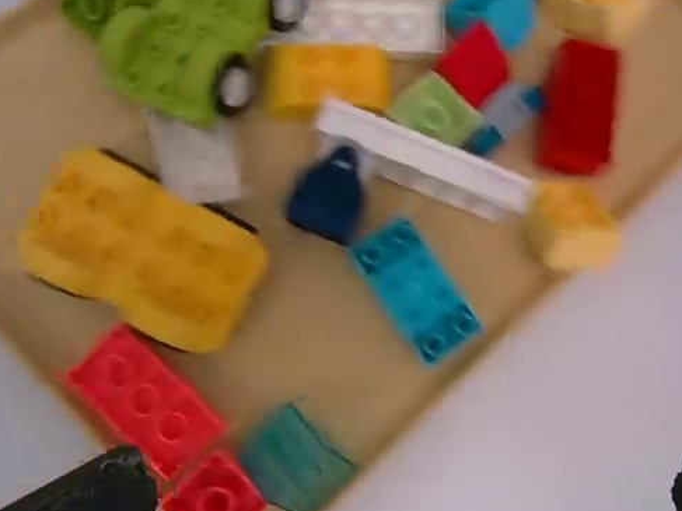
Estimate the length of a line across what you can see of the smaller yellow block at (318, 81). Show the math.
True size ≈ 6.0 cm
Opposite edges: (265, 81), (391, 81)
Size in pixels = 391 - 265 = 126 px
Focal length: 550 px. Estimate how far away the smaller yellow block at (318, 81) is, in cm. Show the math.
Distance from the camera = focal length × true size / size in pixels = 550 × 6.0 / 126 = 26.2 cm
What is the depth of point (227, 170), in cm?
24.8
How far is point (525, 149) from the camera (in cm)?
28.4
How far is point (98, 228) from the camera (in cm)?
22.6
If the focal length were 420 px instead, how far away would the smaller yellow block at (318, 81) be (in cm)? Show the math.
Distance from the camera = focal length × true size / size in pixels = 420 × 6.0 / 126 = 20.0 cm
